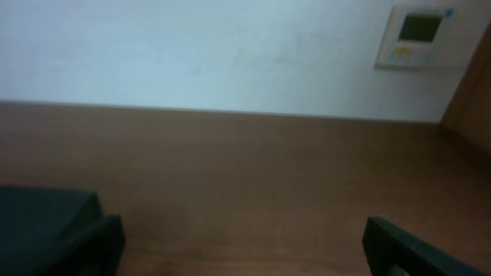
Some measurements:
Q1. How far should the hand move laterally to line up with the container near column 38, row 215? (Unit: millimeters)
A1. left 171 millimeters

Q2. Along the viewing direction, how far away is the container near column 38, row 215? (Unit: millimeters)
A2. 205 millimeters

